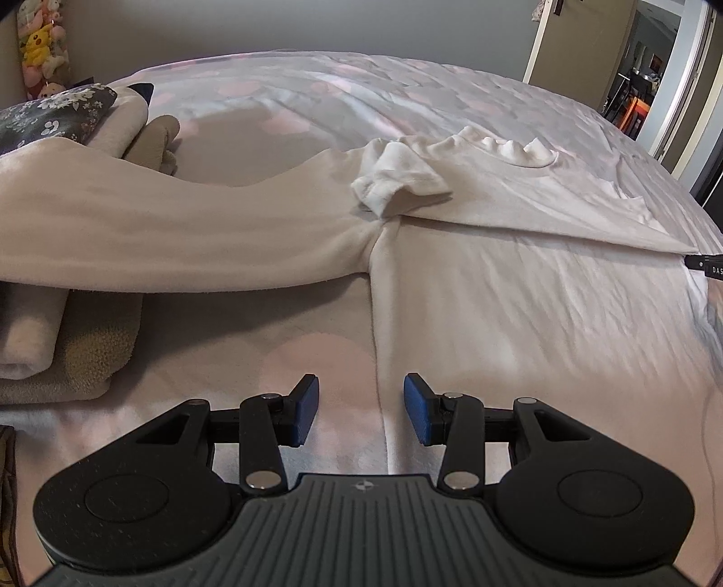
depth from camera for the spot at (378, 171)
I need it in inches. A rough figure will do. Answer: The depth is 11 in.
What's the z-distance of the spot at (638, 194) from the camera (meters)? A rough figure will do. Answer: I'd estimate 0.43 m.
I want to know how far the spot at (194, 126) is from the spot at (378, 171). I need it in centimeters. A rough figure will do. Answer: approx 27 cm
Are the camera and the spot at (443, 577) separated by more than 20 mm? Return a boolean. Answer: True
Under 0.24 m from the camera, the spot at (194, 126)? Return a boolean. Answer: False
